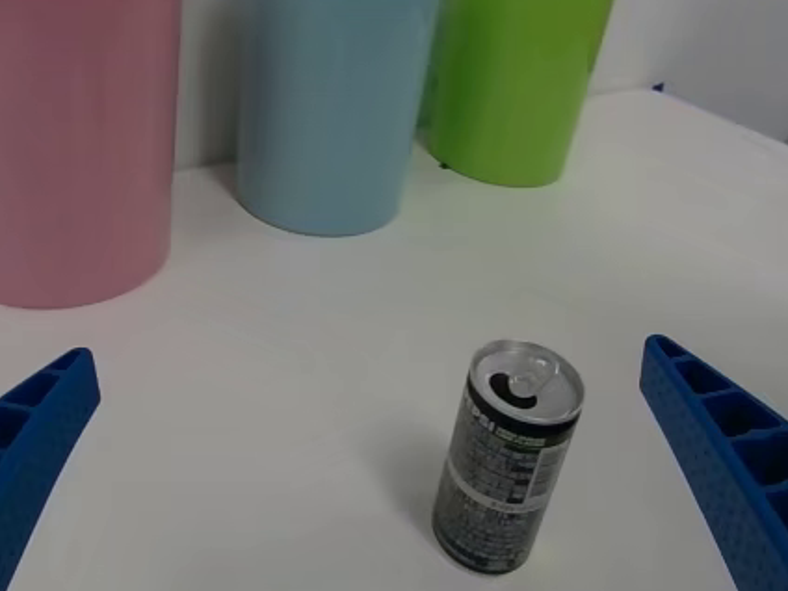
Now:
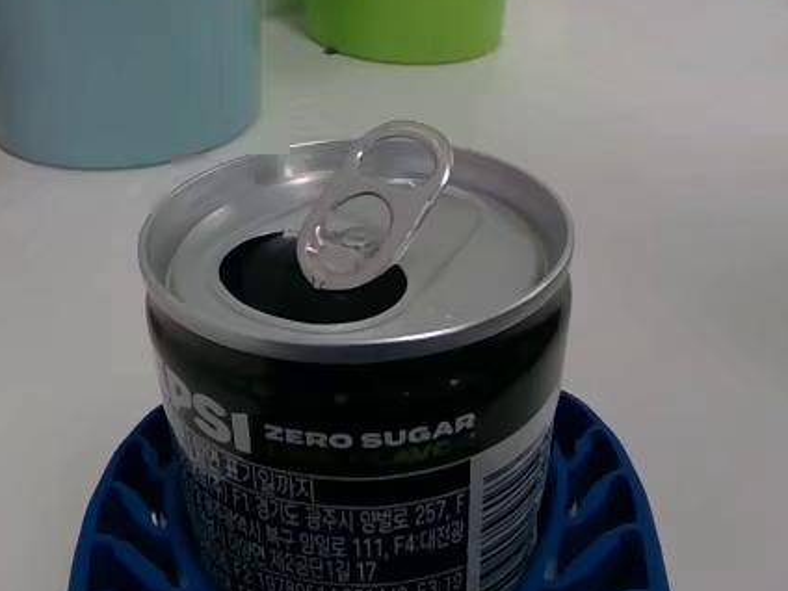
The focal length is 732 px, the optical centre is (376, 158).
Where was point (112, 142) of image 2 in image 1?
[321, 218]
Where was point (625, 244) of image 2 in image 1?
[617, 328]
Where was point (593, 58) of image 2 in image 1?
[628, 196]
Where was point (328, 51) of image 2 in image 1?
[442, 165]
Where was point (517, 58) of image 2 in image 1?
[574, 188]
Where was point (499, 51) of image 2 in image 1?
[562, 181]
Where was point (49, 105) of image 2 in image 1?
[290, 192]
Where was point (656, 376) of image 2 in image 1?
[616, 400]
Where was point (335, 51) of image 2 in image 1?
[448, 166]
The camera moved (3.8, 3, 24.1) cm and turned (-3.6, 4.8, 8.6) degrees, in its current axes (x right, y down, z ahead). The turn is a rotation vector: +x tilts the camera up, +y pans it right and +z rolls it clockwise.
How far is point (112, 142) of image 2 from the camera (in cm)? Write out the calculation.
In image 1: (321, 218)
Lens distortion: small
Without the rotation = (321, 218) rotated by (3.6, -4.8, -8.6) degrees = (266, 185)
Parallax in x = 266 - 112 = 154 px
Pixels from centre = 266 - 376 = -110 px
Depth = (focal length * move right - pixels from centre * move ahead) / parallax = (732 * 3.8 - (-110) * 24.1) / 154 = (2781.6 - (-2651)) / 154 = 5432.6 / 154 = 35.3 cm
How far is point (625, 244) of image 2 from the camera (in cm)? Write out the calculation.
In image 1: (617, 328)
Lens distortion: small
Without the rotation = (617, 328) rotated by (3.6, -4.8, -8.6) degrees = (567, 245)
Parallax in x = 567 - 625 = -58 px
Pixels from centre = 567 - 376 = 191 px
Depth = (focal length * move right - pixels from centre * move ahead) / parallax = (732 * 3.8 - 191 * 24.1) / (-58) = (2781.6 - 4603.1) / (-58) = -1821.5 / (-58) = 31.4 cm
